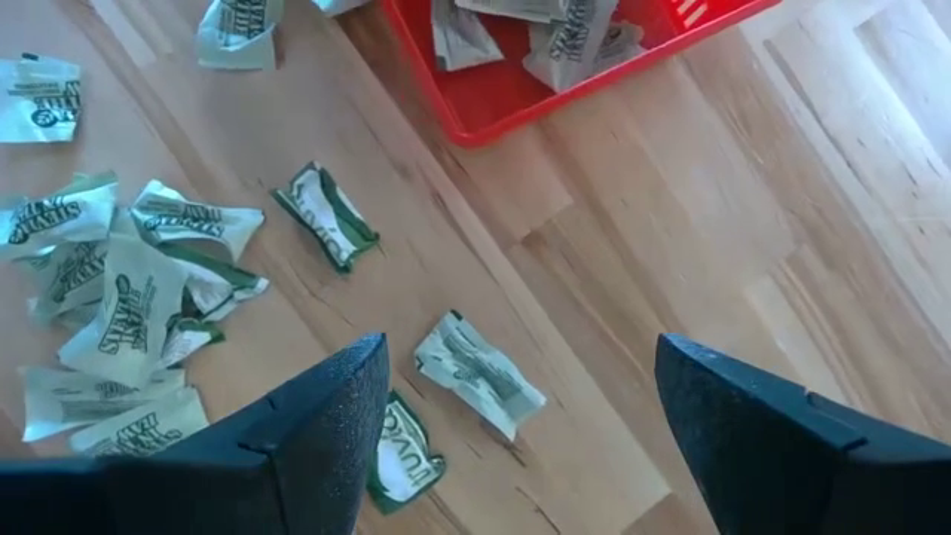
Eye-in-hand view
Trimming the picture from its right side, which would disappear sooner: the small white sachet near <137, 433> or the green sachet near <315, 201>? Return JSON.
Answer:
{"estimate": "the green sachet"}
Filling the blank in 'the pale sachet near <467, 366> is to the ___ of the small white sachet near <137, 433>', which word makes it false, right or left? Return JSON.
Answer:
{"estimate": "left"}
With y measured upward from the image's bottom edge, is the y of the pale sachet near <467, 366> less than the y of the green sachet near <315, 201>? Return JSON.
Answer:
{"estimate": "yes"}
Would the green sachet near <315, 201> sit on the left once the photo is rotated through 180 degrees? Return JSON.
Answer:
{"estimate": "no"}
